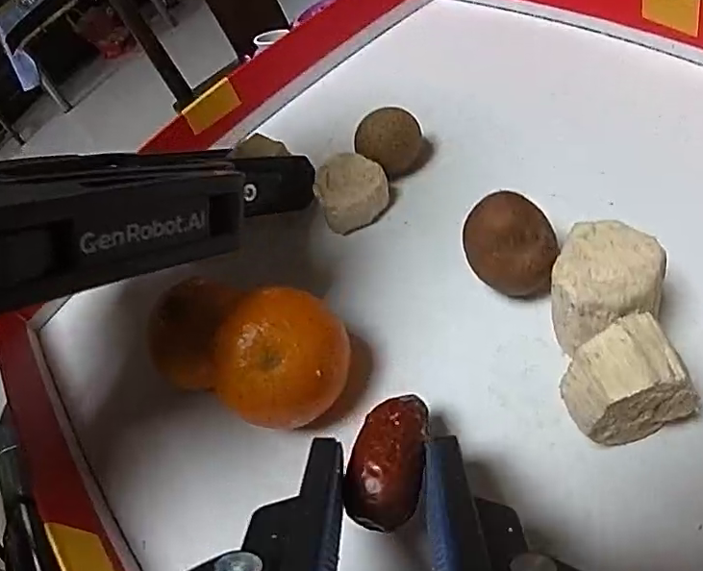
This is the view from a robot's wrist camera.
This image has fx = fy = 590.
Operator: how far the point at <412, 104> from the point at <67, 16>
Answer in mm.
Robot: 3904 mm
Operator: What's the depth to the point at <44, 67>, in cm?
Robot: 316.1 cm
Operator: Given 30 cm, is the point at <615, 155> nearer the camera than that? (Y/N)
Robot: Y
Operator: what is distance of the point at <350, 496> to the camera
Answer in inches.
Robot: 4.5 in
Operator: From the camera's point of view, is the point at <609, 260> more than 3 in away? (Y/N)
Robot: Y
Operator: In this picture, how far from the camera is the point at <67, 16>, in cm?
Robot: 322.5 cm
